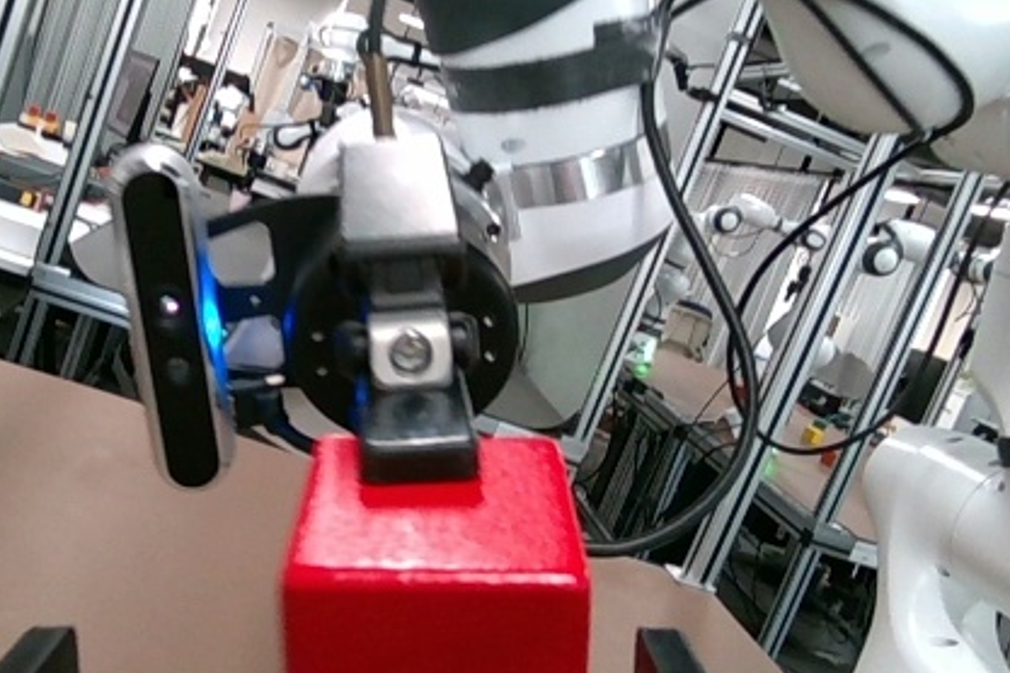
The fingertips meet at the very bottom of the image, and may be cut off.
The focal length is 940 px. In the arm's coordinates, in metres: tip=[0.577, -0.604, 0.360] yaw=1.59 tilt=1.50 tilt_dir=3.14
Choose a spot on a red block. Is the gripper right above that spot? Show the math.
Red block: at (437, 633)
Where the gripper would land: below the image
Error right in the image ≈ 0.020 m
Error up in the image ≈ 0.043 m
Image right, in the arm's axes = (cos(yaw), sin(yaw)) = (cos(1.59), sin(1.59)) = (-0.019, 1.000)
Image up, in the arm's axes = (-sin(yaw), cos(yaw)) = (-1.000, -0.019)
Move = error right × image right + error up × image up = 0.020 × (-0.019, 1.000) + 0.043 × (-1.000, -0.019) = (-0.043, 0.019) m
Goal = tip + move = (0.577, -0.604) + (-0.043, 0.019) = (0.534, -0.585) m
Length of the move = √((-0.043)² + 0.019²) = 0.047 m
Lined up (within 0.02 m)? 0.047 ≥ 0.02, so no
